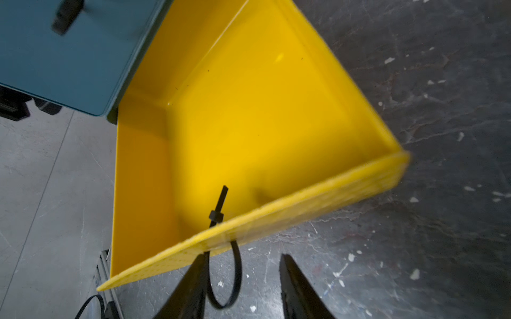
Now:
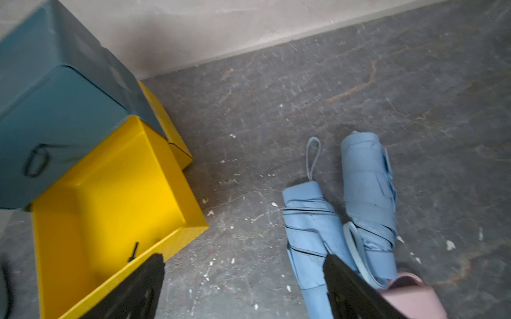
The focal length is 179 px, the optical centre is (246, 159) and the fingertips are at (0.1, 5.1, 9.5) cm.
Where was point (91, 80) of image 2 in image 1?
out of view
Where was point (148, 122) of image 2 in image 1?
out of view
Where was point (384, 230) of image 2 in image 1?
out of view
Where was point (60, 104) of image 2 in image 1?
out of view
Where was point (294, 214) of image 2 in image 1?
out of view
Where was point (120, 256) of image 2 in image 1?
[204, 203]
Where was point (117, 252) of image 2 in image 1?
[202, 197]
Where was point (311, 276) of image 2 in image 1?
out of view
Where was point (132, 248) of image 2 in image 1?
[218, 195]
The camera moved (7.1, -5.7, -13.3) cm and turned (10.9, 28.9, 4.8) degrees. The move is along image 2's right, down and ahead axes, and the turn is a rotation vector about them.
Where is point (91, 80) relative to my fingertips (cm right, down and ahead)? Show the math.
In image 1: out of view, so can't triangulate
Estimated depth ≈ 18.6 cm
Right of the camera ≈ -16.1 cm
Down from the camera ≈ -7.7 cm
Offset = (right, down, depth) - fingertips = (-16.1, -7.7, 18.6) - (0.1, 5.1, 9.5) = (-16.2, -12.8, 9.1) cm
Between the fingers? no
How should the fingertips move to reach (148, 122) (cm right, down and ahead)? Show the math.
In image 1: out of view, so can't triangulate
Estimated depth ≈ 25.3 cm
Right of the camera ≈ -13.7 cm
Down from the camera ≈ -4.9 cm
Offset = (right, down, depth) - fingertips = (-13.7, -4.9, 25.3) - (0.1, 5.1, 9.5) = (-13.8, -10.0, 15.8) cm
Between the fingers? no
